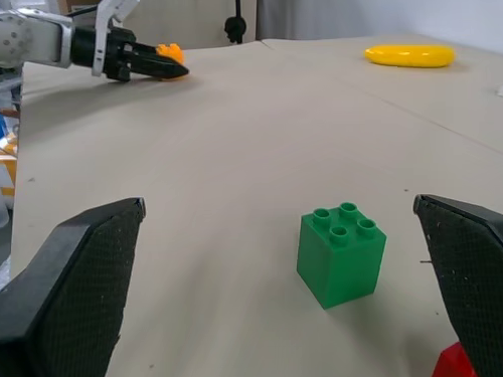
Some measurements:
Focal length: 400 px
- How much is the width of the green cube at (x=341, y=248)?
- 43 millimeters
